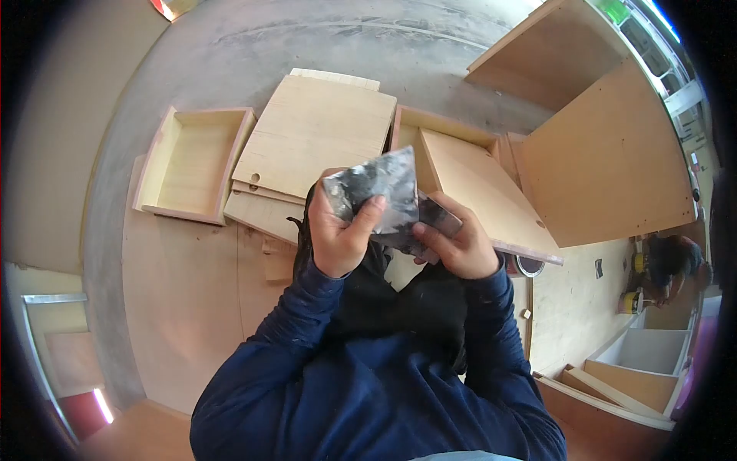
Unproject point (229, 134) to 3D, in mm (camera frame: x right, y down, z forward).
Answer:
(-492, -337, 699)

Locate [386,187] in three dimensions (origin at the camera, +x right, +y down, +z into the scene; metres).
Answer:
(0.021, -0.046, 0.258)

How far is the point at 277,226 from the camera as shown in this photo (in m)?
0.72

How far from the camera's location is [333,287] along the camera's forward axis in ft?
0.94

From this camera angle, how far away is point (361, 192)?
25.9 cm

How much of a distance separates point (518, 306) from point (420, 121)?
2.803ft

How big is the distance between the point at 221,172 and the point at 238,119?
0.20m

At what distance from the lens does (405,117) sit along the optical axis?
795 mm

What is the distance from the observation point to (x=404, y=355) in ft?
0.98

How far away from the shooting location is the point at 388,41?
96.4 cm

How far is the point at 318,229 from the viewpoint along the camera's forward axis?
26.7 cm

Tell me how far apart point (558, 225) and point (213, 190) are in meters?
1.39

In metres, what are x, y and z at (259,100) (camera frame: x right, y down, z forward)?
(-0.500, -0.592, 0.899)

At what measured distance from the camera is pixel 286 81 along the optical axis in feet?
2.50

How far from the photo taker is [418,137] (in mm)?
770
